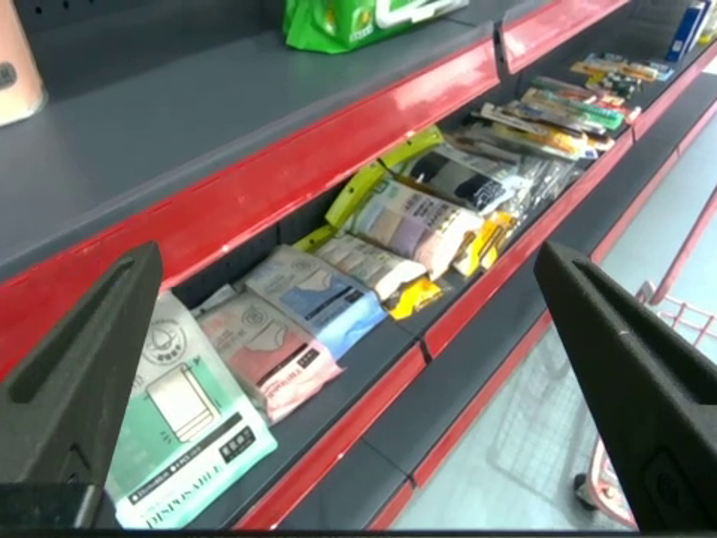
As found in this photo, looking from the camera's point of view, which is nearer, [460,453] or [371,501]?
[371,501]

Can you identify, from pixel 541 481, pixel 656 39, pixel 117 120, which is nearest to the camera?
pixel 117 120

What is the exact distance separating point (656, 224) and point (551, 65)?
0.776 metres

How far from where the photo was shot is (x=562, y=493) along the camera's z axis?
1082mm

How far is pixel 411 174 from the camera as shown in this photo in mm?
871

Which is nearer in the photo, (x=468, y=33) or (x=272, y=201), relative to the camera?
(x=272, y=201)

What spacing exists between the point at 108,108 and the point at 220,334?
401 mm

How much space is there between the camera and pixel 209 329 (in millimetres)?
660

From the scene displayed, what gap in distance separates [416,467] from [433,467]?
54 millimetres

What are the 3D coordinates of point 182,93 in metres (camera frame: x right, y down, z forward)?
(-0.120, -0.119, 0.322)

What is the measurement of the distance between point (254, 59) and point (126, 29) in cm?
15.9

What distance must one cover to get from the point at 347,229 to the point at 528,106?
0.659m

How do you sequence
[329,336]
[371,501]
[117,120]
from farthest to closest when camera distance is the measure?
[371,501] > [329,336] > [117,120]

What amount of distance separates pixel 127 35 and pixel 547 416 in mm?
1162

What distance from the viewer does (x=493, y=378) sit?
44.22 inches

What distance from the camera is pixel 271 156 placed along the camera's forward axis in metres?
0.278

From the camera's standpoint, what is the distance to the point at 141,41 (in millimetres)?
409

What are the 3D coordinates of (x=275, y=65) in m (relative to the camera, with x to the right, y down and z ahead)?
(-0.063, -0.151, 0.360)

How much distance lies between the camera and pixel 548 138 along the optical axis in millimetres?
1105

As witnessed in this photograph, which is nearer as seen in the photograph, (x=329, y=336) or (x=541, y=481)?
(x=329, y=336)

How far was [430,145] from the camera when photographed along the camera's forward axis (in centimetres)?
90.5

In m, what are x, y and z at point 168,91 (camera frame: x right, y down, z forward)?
(-0.131, -0.121, 0.325)

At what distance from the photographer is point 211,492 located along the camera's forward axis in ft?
1.671
